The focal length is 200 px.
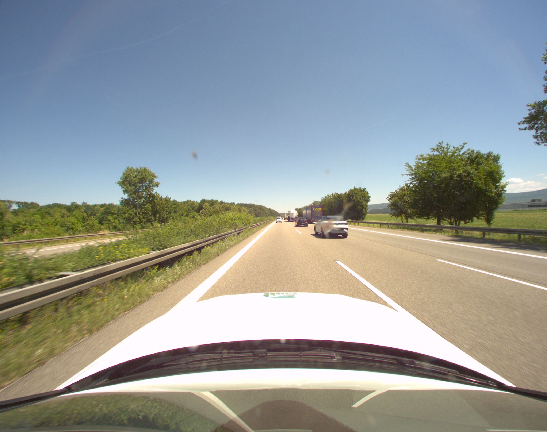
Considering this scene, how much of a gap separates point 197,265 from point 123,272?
248 centimetres

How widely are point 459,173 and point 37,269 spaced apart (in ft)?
90.9

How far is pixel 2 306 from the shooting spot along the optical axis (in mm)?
2352

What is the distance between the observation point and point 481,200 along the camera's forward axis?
19.2 m

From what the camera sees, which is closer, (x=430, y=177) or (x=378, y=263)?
(x=378, y=263)

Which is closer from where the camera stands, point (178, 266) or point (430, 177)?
point (178, 266)

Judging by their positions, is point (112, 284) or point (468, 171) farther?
point (468, 171)

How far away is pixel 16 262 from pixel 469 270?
30.5 ft

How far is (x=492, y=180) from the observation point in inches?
735

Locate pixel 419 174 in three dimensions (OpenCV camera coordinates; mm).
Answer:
(18201, -5131, 26180)

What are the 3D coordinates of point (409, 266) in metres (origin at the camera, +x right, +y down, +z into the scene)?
(3.94, 1.52, 6.10)

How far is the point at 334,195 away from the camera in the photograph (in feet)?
224

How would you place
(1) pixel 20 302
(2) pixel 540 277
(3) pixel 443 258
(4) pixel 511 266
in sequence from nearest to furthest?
(1) pixel 20 302 < (2) pixel 540 277 < (4) pixel 511 266 < (3) pixel 443 258

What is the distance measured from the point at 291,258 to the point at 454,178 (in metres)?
22.6

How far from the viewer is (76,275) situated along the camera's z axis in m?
3.12

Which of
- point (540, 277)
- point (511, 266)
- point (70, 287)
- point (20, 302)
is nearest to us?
point (20, 302)

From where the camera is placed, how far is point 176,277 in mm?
5106

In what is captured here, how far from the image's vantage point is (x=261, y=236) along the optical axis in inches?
646

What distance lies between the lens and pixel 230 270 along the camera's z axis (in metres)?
5.93

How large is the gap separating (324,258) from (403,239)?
8152 millimetres

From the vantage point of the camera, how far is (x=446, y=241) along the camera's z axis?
1188 centimetres

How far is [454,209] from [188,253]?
82.7 feet

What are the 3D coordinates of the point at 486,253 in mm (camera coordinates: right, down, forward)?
(8095, 1497, 7923)
